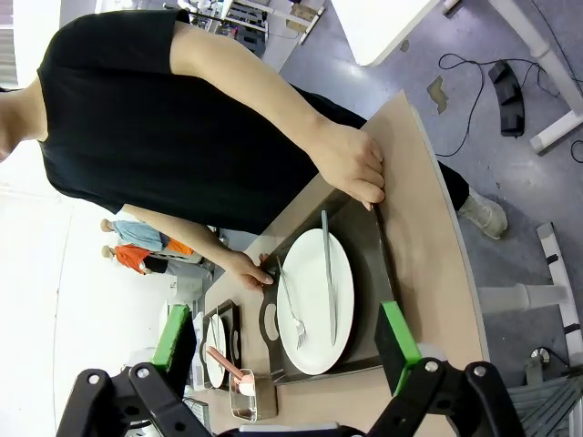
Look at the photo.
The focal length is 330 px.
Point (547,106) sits 36 in from the camera.
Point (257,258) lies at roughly 34 in from the camera.
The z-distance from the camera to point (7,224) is 154 in.
